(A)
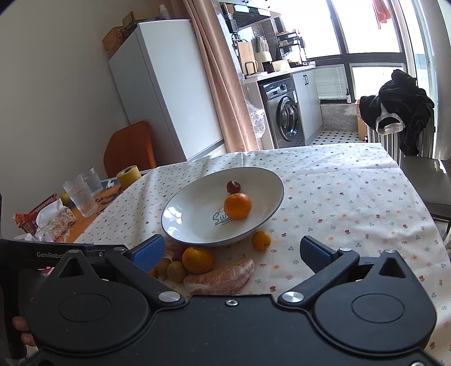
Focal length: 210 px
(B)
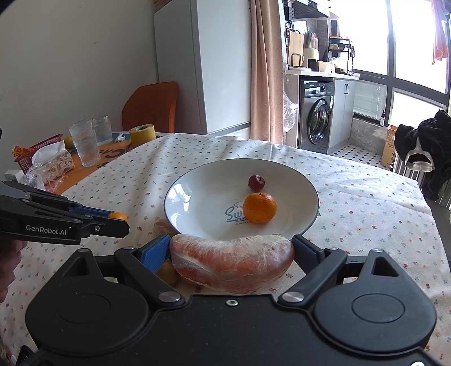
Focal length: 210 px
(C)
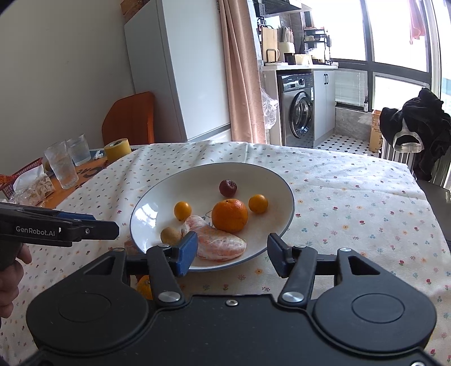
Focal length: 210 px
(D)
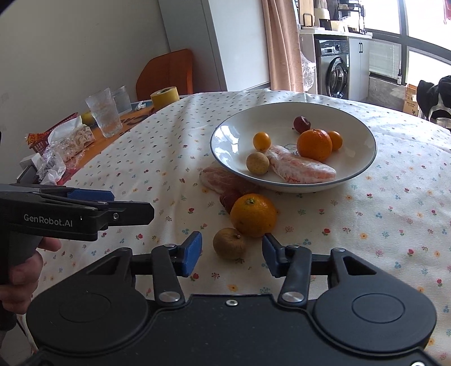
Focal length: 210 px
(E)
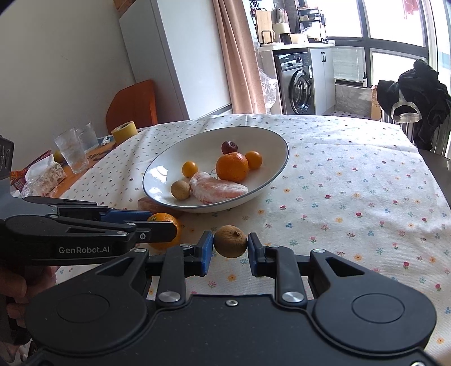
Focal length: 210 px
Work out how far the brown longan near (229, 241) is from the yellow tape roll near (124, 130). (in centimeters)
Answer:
57.3 cm.
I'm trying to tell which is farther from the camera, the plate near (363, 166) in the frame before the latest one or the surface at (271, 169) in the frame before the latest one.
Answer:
The surface at (271, 169) in the frame before the latest one.
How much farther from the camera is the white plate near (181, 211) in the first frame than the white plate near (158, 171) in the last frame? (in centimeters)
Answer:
6.2 cm.
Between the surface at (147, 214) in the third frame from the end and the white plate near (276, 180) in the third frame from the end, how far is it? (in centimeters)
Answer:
18.1 cm.
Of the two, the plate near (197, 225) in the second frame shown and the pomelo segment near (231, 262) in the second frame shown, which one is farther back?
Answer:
The plate.
